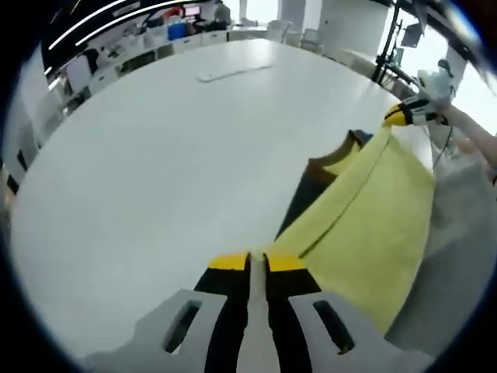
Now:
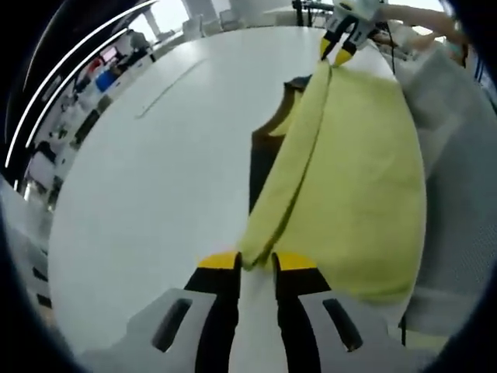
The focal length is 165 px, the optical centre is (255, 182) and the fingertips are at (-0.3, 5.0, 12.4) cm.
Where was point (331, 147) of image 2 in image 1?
[366, 206]
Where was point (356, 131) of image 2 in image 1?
[388, 202]
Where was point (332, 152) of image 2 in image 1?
[365, 211]
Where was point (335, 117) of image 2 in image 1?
[378, 182]
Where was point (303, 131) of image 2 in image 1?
[350, 181]
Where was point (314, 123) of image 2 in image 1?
[361, 179]
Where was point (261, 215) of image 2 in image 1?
[292, 237]
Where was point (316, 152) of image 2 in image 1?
[353, 204]
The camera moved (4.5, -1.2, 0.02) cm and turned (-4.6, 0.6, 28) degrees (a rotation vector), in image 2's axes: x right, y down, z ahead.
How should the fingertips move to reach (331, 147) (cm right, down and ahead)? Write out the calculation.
Same point in image 1: (366, 206)
Lens distortion: too large to triangulate
Depth by eye ≈ 17.4 cm
Right of the camera ≈ 8.8 cm
Down from the camera ≈ -4.1 cm
Offset = (right, down, depth) − fingertips = (8.8, -4.1, 17.4) − (-0.3, 5.0, 12.4) = (9.1, -9.1, 5.0) cm
Is that point where the fingertips would close? no
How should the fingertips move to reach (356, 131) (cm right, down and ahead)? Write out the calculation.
Same point in image 1: (388, 202)
Lens distortion: too large to triangulate
Depth by eye ≈ 17.6 cm
Right of the camera ≈ 13.1 cm
Down from the camera ≈ -6.6 cm
Offset = (right, down, depth) − fingertips = (13.1, -6.6, 17.6) − (-0.3, 5.0, 12.4) = (13.4, -11.6, 5.2) cm
Is that point where the fingertips would close? no
